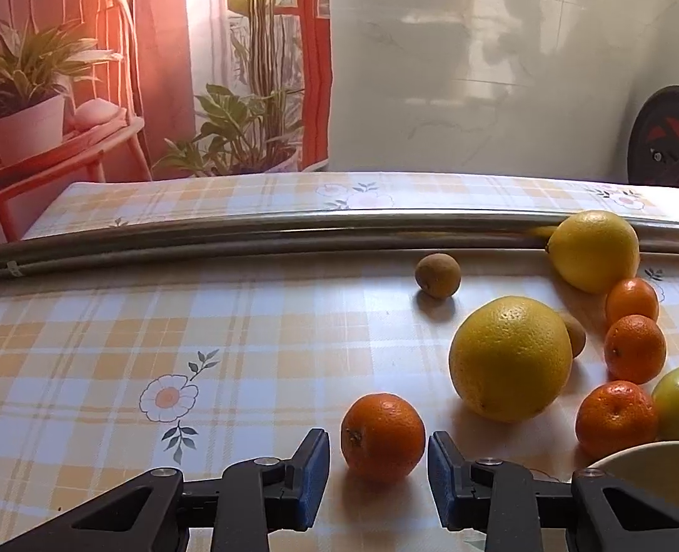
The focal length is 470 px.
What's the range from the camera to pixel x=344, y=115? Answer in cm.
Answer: Depth: 131.9 cm.
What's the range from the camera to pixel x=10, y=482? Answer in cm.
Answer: Depth: 17.2 cm.
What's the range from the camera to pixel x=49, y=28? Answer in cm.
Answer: Depth: 56.0 cm.
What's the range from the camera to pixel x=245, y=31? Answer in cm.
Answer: Depth: 85.3 cm.
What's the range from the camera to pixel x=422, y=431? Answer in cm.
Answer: Depth: 16.4 cm.
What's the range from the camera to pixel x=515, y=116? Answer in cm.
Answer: Depth: 135.5 cm.
